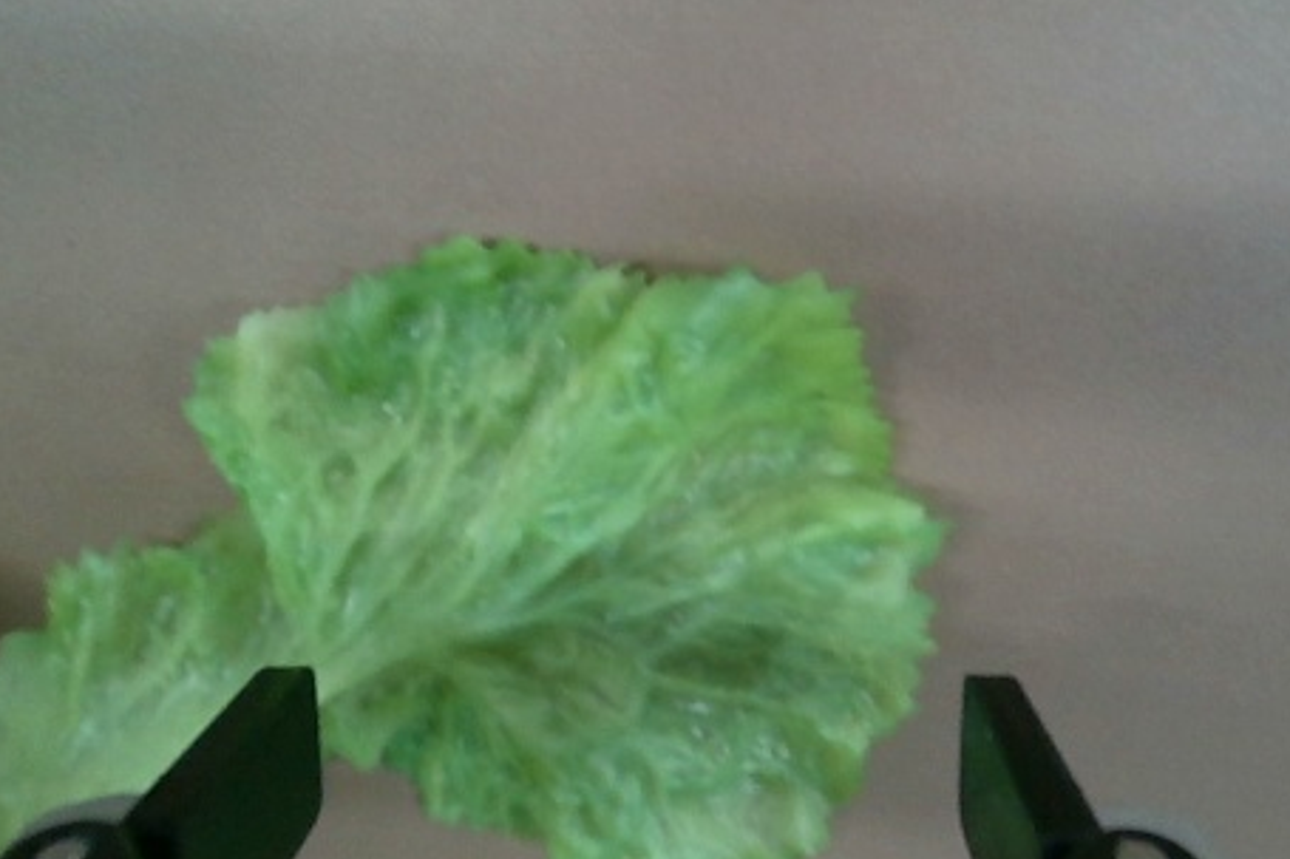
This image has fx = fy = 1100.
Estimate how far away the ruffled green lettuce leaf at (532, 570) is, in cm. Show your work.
Physical size ≈ 13.6 cm
Edge pixels: (57, 567), (922, 574)
Apparent size = √((922 - 57)² + (574 - 567)²) = 865 px
Depth = focal length · physical size / apparent size = 1100 · 13.6 / 865 = 17.3 cm
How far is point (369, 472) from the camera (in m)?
0.17
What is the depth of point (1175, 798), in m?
0.20
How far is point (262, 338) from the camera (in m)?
0.17
